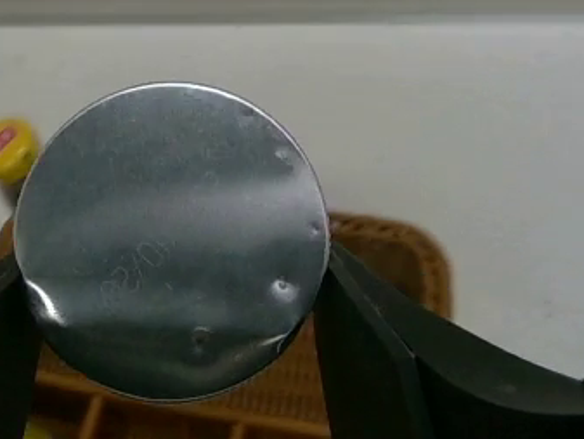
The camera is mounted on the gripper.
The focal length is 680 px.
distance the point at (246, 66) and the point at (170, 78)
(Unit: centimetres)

about 7 cm

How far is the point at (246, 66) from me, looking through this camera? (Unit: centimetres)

about 59 cm

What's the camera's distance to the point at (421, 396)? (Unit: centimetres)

about 7 cm

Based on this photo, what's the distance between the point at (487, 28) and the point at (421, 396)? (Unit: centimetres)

about 55 cm

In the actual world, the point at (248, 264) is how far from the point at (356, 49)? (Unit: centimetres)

about 49 cm

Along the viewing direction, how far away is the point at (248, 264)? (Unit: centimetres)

about 12 cm

